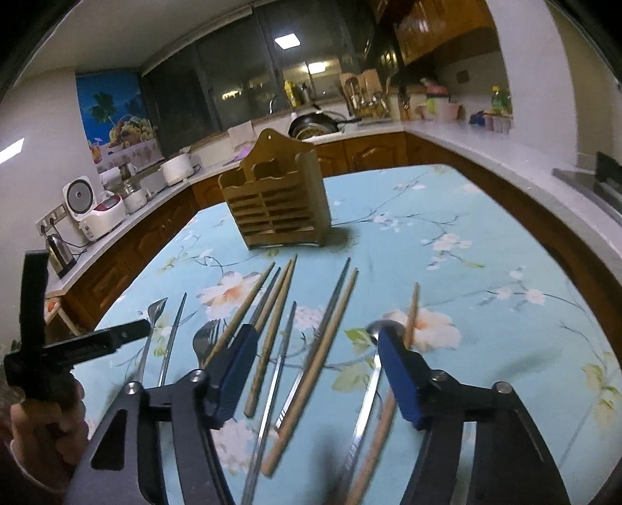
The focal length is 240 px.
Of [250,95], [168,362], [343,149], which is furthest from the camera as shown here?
[250,95]

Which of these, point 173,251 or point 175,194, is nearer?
point 173,251

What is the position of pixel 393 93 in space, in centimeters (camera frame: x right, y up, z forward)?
(54.2, 121.2, 129.0)

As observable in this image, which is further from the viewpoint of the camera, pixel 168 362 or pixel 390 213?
pixel 390 213

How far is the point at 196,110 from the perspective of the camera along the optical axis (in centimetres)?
168.2

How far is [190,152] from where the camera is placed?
5.879ft

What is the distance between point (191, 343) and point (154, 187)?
74.79 inches

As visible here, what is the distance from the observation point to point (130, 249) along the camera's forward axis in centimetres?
93.9

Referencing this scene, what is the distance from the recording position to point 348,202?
46.2 centimetres

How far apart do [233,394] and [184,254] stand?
47.9 cm

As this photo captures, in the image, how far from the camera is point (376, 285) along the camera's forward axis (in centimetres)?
25.4

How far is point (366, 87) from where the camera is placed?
4.060 ft

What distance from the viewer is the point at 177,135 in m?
1.804

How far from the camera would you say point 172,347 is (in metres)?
0.248

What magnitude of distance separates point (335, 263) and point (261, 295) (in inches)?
4.02

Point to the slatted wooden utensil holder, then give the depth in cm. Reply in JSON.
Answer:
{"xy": [278, 202], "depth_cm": 33.2}

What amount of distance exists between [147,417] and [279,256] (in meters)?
0.310

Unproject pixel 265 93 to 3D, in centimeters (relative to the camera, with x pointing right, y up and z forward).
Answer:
(-42.2, 145.3, 158.8)
